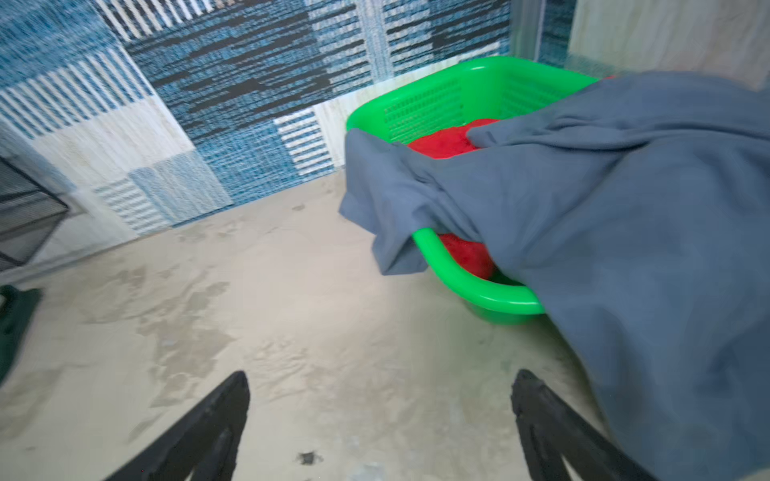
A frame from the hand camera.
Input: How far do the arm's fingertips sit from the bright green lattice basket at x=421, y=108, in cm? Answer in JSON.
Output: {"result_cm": 42.9}
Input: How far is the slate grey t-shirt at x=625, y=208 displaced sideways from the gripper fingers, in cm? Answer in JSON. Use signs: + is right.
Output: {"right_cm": 14.4}
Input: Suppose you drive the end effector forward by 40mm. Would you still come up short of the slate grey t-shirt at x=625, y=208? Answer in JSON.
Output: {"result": true}
